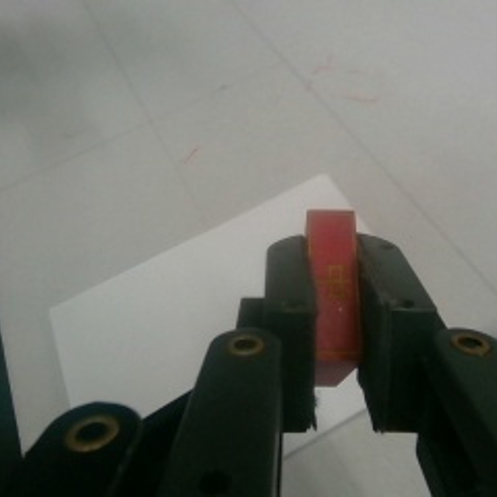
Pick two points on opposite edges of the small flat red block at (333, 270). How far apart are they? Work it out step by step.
Actual span ~ 4.0 cm
Edge pixels: (329, 210), (341, 382)
Apparent span = sqrt((341 - 329)**2 + (382 - 210)**2) = 172 px
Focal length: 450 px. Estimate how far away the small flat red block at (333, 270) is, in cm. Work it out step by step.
Distance = focal length * actual span / apparent span = 450 * 4.0 / 172 = 10.5 cm
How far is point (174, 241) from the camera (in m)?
0.222
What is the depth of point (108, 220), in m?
0.234
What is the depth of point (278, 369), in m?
0.067
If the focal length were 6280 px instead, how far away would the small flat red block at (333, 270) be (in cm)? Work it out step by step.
Distance = focal length * actual span / apparent span = 6280 * 4.0 / 172 = 146.0 cm
